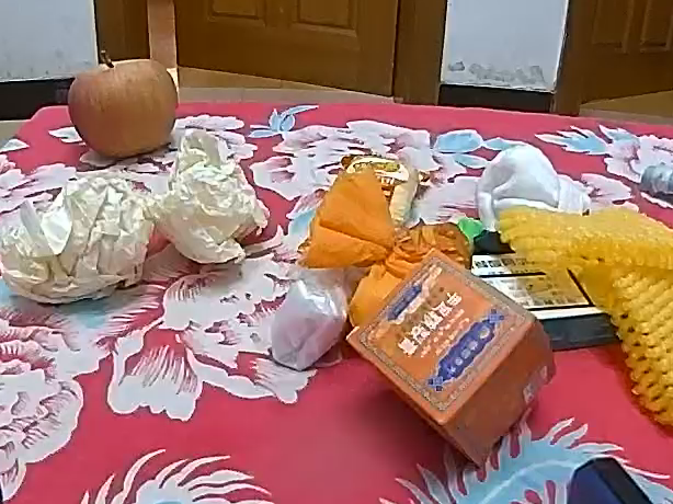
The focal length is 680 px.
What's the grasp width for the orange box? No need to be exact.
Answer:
0.06 m.
